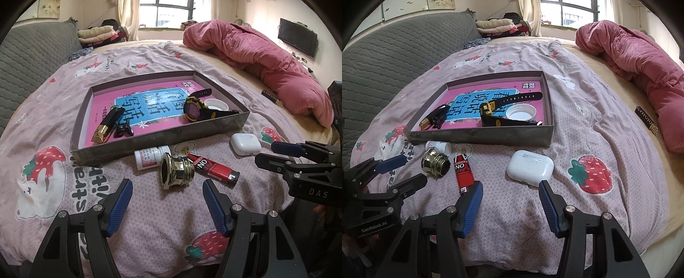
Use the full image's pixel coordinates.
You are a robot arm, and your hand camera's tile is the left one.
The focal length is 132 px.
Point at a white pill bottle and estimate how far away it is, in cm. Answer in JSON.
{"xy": [149, 157], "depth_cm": 16.4}
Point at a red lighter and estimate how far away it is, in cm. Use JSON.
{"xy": [211, 167], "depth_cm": 16.6}
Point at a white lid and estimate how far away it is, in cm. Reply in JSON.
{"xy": [215, 105], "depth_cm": 25.0}
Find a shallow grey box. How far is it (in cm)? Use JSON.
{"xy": [162, 140], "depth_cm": 17.9}
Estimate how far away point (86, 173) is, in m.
0.153
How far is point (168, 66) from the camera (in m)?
0.463
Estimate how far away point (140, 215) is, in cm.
13.2
